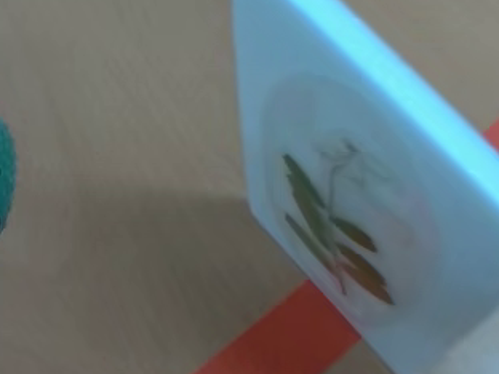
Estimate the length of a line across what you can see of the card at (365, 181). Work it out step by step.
Real size ≈ 5.5 cm
Edges: (236, 52), (493, 309)
Size in pixels = sqrt((493 - 236)^2 + (309 - 52)^2) = 363 px
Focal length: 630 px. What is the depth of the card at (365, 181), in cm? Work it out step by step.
Distance = focal length * real size / size in pixels = 630 * 5.5 / 363 = 9.5 cm
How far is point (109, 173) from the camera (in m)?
0.174
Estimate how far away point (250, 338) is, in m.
0.154
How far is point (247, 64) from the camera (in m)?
0.103
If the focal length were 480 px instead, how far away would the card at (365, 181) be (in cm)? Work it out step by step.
Distance = focal length * real size / size in pixels = 480 * 5.5 / 363 = 7.3 cm
